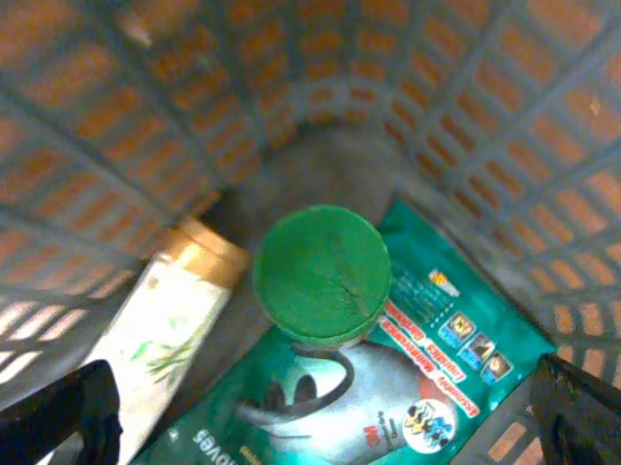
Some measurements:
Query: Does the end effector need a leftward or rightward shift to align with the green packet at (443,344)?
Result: right
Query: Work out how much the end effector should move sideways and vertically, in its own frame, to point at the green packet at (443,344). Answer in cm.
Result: 7.4 to the right; 10.7 down
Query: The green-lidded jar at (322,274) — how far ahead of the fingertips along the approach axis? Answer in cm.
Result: 10.2
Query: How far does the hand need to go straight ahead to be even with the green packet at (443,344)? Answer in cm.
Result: 13.6
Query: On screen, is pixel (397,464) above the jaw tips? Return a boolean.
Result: False
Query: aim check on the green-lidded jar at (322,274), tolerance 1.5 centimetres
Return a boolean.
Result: False
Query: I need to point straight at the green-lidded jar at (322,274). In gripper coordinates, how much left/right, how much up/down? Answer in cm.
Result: 0.1 to the left; 3.4 down
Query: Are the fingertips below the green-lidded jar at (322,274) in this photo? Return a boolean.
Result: True
